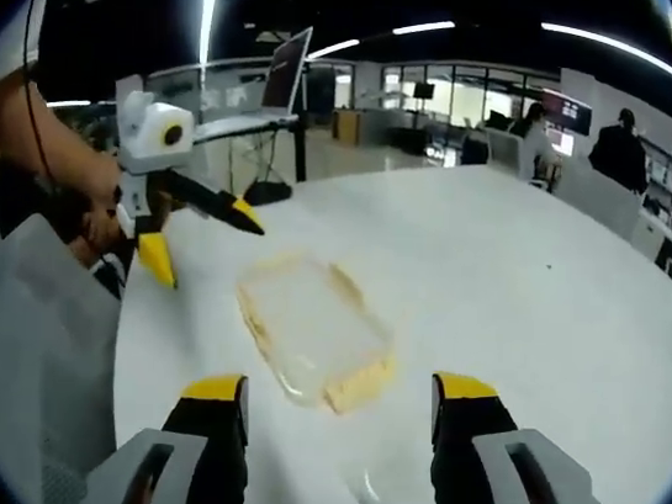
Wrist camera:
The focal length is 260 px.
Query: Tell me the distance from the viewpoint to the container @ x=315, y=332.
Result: approximately 24 cm
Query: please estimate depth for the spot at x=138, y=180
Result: approximately 20 cm
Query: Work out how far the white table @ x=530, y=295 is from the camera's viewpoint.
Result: approximately 28 cm
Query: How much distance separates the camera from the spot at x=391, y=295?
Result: approximately 28 cm
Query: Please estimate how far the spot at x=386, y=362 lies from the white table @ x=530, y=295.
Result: approximately 23 cm
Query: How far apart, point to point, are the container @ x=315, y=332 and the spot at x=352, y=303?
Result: approximately 5 cm
